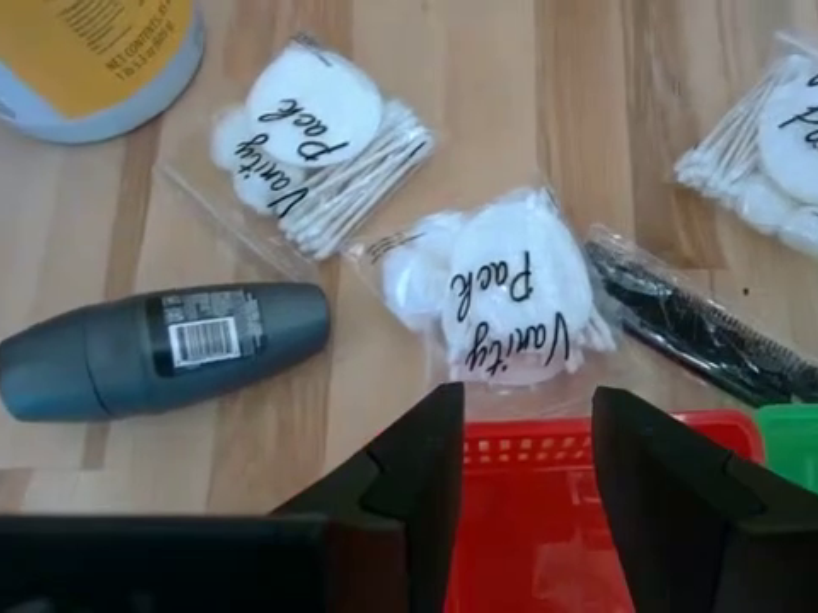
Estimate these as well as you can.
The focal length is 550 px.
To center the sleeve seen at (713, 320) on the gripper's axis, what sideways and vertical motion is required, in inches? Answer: 3.6 inches right, then 1.3 inches down.
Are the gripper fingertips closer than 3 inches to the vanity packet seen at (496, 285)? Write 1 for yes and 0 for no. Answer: 0
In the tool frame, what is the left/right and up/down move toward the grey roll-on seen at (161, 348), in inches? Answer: 4.9 inches left, then 1.1 inches down.
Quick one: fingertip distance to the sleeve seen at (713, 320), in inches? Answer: 6.2 inches.
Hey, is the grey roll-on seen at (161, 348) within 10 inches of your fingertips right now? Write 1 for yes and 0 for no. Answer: 1
